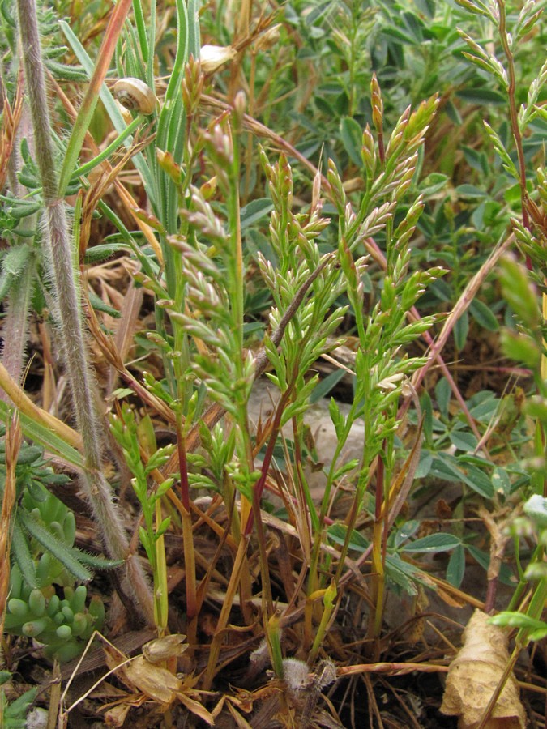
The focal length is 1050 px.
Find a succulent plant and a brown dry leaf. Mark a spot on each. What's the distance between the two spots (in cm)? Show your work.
Succulent plant: pixel (53, 616), depth ≈ 24.7 cm
Brown dry leaf: pixel (152, 679), depth ≈ 23.7 cm
Offset across the image ≈ 2.7 cm
Depth offset = 24.7 - 23.7 = 1.0 cm
Straight-line distance = √(offset across the image² + depth offset²) = √(2.7² + 1.0²) = 2.9 cm
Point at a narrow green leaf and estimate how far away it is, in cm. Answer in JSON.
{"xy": [55, 547], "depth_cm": 24.1}
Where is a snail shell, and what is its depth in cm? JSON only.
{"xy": [135, 95], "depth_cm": 24.7}
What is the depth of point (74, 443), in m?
0.250
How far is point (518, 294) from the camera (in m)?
0.163
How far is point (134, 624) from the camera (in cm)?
25.8
